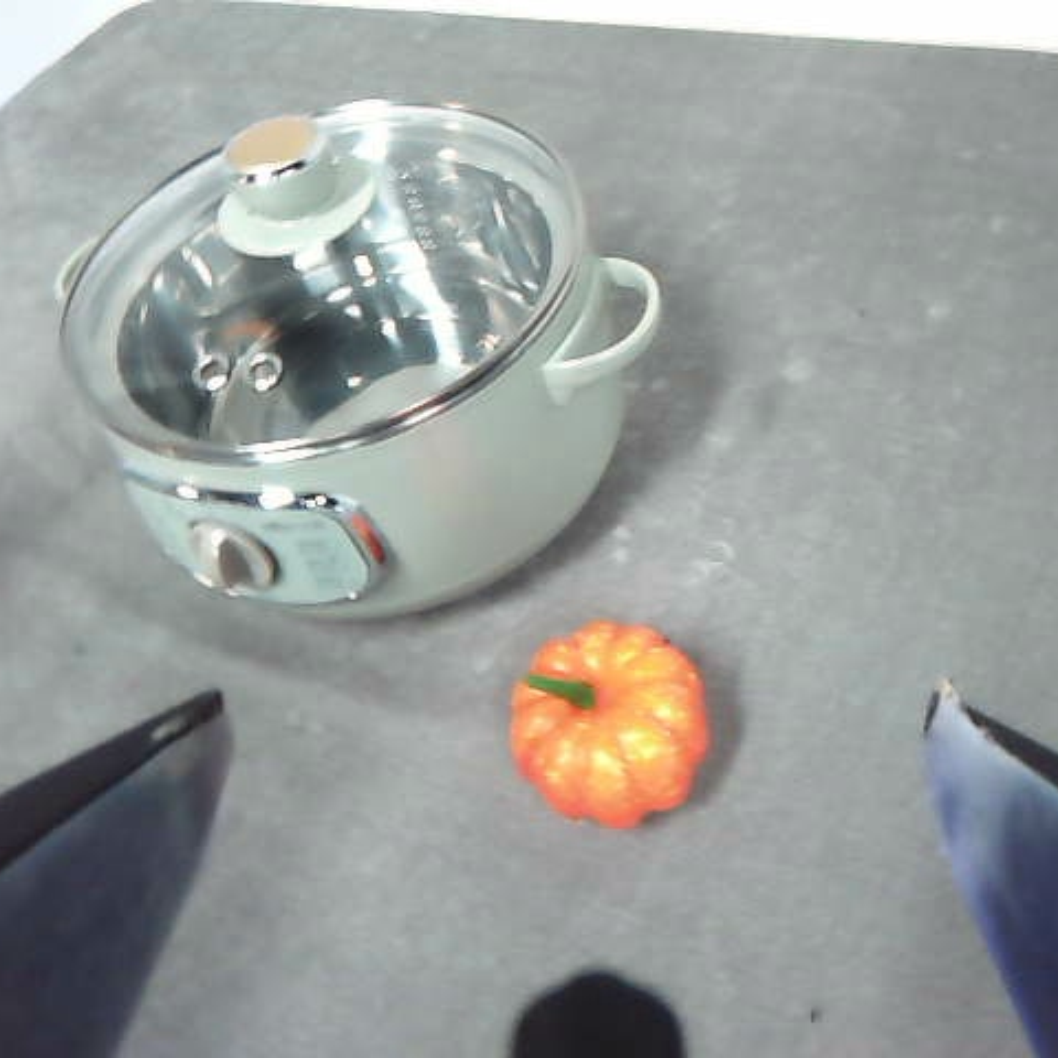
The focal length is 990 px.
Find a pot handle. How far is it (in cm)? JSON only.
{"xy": [567, 373], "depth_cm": 40.8}
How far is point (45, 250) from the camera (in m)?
0.74
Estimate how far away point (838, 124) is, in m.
0.68
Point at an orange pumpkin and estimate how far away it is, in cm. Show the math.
Location: (611, 737)
Endpoints: (610, 622), (610, 825)
Size in the image = 825 - 622 = 203 px
Real size ≈ 8.1 cm
Distance from the camera = focal length · real size / size in the image = 990 · 8.1 / 203 = 39.5 cm
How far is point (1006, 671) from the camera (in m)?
0.42
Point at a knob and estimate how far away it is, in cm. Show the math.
Location: (234, 563)
Endpoints: (192, 556), (272, 556)
Size in the image = 272 - 192 = 80 px
Real size ≈ 3.5 cm
Distance from the camera = focal length · real size / size in the image = 990 · 3.5 / 80 = 43.3 cm
